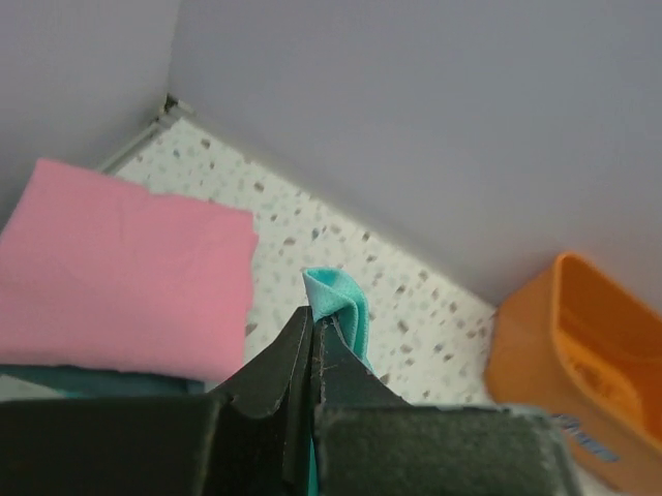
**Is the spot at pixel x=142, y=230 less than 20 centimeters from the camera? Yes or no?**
No

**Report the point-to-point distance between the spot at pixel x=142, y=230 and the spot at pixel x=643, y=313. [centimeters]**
82.0 centimeters

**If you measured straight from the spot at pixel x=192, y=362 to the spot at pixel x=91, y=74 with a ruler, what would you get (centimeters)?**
38.0 centimeters

